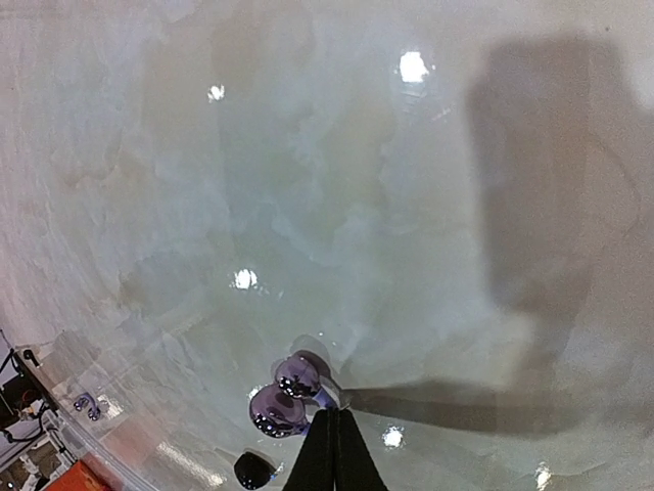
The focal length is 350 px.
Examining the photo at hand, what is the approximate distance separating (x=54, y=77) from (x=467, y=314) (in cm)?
18.7

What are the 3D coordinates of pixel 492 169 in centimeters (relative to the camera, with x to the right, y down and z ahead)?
(3.2, -1.4, 6.1)

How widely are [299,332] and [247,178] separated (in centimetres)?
4.5

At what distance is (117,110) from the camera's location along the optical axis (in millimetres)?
100

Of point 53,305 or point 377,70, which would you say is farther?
point 53,305

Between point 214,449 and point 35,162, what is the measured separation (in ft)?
0.62

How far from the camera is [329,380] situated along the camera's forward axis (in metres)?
0.10

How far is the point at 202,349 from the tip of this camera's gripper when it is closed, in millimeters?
59

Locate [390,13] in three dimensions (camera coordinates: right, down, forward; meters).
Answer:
(0.012, -0.045, 0.058)

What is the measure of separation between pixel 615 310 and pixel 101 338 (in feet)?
0.77

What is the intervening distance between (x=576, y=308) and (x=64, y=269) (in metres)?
0.24

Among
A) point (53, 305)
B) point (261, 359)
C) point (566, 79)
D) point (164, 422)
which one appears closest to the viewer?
point (566, 79)

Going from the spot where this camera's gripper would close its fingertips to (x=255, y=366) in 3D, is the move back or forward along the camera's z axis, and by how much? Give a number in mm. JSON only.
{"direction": "forward", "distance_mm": 19}

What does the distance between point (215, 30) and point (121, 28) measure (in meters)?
0.05

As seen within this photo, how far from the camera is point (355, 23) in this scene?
0.201ft

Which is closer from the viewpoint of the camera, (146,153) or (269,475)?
(146,153)

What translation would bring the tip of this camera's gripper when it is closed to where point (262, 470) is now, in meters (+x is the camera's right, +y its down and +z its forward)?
(-0.032, 0.052, 0.044)

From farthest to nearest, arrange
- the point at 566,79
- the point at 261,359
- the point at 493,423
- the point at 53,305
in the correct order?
the point at 53,305 > the point at 261,359 > the point at 493,423 > the point at 566,79

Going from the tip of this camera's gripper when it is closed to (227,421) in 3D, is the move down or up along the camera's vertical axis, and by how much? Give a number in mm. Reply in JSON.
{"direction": "down", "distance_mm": 28}

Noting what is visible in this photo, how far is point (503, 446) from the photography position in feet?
0.27

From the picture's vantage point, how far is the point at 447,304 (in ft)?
0.25

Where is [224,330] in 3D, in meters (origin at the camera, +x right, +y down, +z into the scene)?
(-0.035, 0.029, 0.113)

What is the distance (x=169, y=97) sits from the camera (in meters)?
0.09

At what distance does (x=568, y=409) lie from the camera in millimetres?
70

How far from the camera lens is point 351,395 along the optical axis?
0.323ft

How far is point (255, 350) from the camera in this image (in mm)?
109
